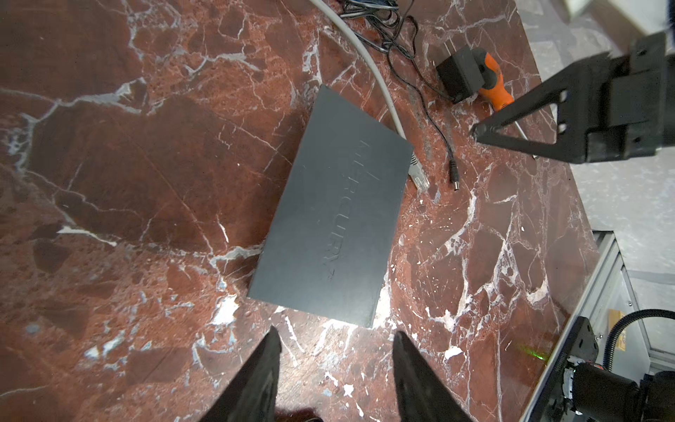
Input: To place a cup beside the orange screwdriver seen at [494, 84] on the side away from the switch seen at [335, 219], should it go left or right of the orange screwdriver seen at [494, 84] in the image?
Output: right
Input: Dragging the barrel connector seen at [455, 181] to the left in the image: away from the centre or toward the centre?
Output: toward the centre
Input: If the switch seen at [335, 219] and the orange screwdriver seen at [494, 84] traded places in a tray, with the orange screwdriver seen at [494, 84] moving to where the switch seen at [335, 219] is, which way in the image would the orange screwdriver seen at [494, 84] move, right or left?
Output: left
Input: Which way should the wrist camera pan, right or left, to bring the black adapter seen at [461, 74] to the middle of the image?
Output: right
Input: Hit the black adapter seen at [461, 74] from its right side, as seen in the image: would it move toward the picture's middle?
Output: yes
